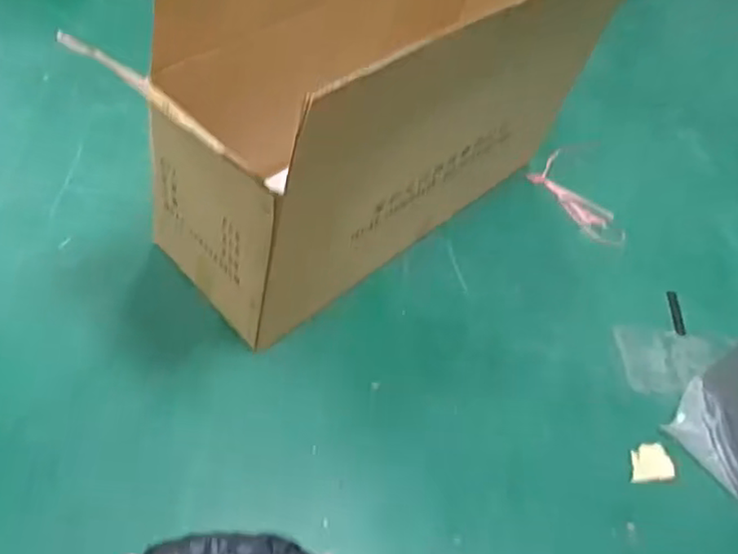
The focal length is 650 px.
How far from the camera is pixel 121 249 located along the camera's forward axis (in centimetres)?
114.6

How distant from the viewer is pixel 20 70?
1.341m

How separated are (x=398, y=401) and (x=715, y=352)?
1.944 feet

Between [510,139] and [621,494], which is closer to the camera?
[621,494]

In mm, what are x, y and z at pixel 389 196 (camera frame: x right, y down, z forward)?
(25, -129, 1047)

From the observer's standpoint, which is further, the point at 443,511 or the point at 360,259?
the point at 360,259

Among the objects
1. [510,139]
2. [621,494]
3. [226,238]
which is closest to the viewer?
[226,238]

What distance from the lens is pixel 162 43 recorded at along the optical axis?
2.664 ft

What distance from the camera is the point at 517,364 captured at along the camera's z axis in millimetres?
1184

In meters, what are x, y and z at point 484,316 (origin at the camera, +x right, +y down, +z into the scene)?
(0.198, 0.069, 1.230)

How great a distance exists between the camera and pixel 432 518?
97.7 centimetres

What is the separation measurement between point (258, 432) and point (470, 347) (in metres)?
0.412

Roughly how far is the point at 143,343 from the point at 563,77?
955 mm

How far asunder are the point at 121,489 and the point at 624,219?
1.134 m

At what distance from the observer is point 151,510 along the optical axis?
90.2cm

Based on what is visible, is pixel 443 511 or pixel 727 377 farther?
pixel 727 377

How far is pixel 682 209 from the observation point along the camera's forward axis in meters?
1.399

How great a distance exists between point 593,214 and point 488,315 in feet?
1.137

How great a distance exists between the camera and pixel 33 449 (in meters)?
0.923

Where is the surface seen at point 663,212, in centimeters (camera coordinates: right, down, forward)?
(57.0, -13.2, 141.3)

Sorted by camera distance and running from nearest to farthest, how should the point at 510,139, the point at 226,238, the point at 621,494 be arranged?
the point at 226,238
the point at 621,494
the point at 510,139

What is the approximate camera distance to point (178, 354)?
101.9 centimetres

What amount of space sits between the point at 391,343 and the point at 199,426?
0.338m
